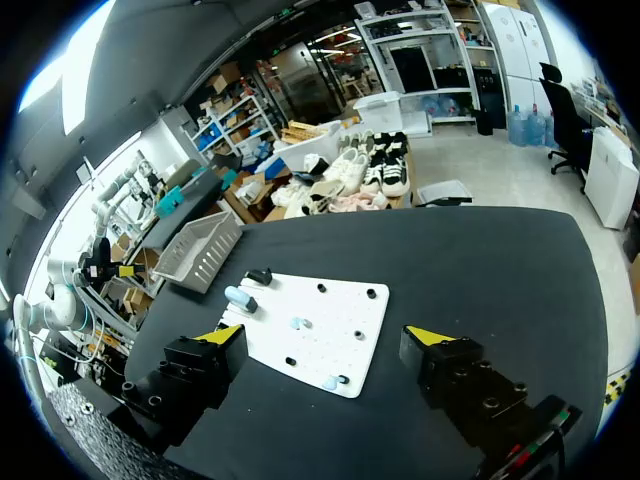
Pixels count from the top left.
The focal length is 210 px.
the board at pixel (320, 320) observed depth (m):
0.29
pixel (298, 257) vs pixel (277, 206) closest:
pixel (298, 257)
3D distance between pixel (388, 117) and the board at pixel (320, 320) (m):
1.31
point-to-point distance pixel (207, 88)–pixel (277, 206) (m):
4.13
distance from camera to pixel (186, 100) (m):
3.18
pixel (245, 107) ↔ pixel (298, 257) distance (m):
3.81
